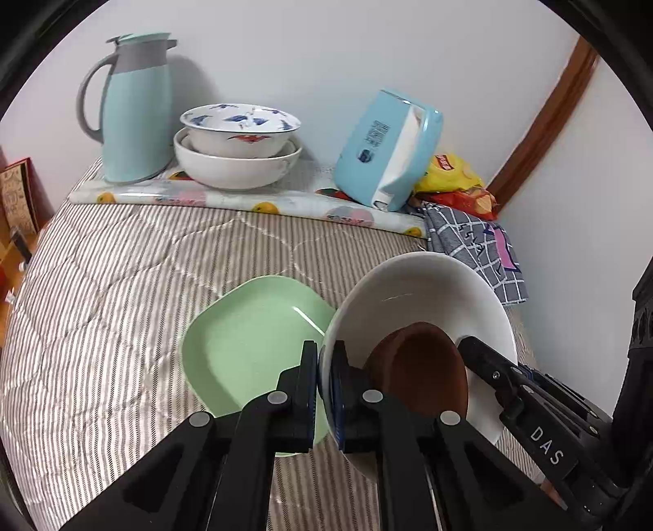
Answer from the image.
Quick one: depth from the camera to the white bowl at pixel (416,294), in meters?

Depth: 0.144m.

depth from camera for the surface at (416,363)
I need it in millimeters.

124mm, roughly.

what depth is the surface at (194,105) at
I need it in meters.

Estimated at 0.321m.

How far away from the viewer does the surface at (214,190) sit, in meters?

0.303m, roughly.

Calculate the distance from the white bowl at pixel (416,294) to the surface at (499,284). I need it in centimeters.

Roughly 38.5cm in a straight line.

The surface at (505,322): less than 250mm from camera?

Yes

